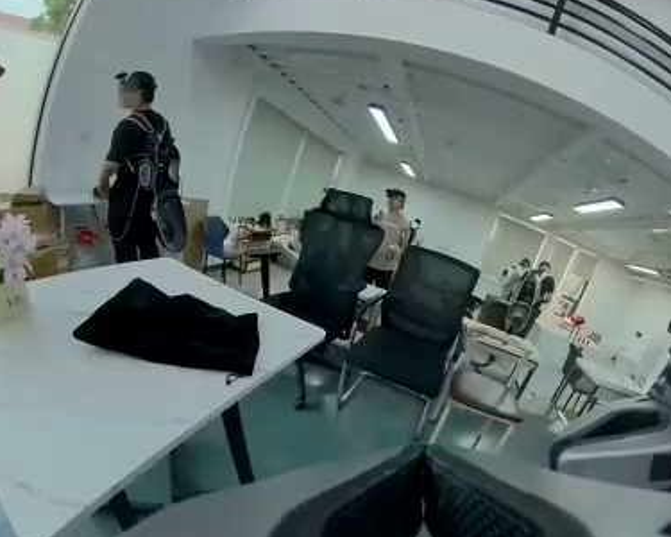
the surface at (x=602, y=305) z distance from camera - 3.10 metres
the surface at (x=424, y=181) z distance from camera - 4.52 metres
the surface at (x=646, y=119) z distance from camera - 1.01 metres
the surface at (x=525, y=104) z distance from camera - 1.96 metres
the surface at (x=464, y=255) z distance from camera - 4.23 metres
